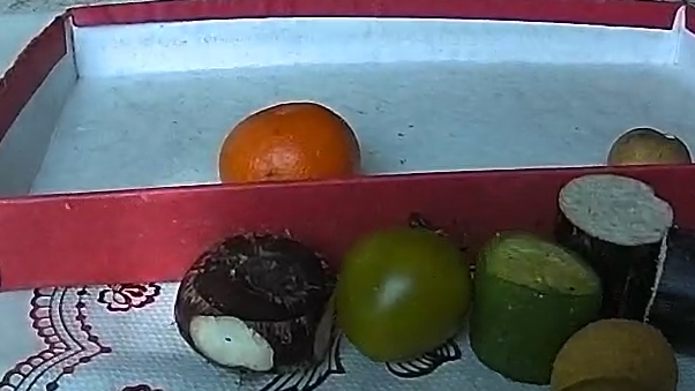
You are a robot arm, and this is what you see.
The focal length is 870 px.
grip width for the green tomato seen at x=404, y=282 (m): 0.033
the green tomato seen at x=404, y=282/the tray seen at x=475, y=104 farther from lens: tray
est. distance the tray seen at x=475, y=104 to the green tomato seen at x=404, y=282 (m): 0.178
